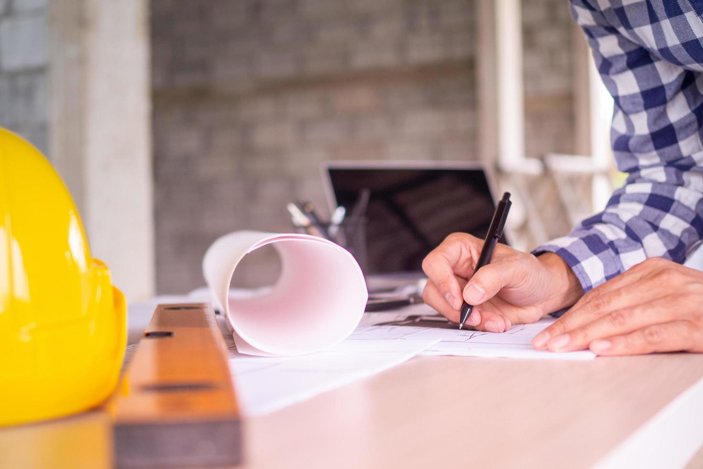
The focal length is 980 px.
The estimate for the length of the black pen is 144 mm.
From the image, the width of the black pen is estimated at 10 mm.
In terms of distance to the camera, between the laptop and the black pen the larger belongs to the laptop.
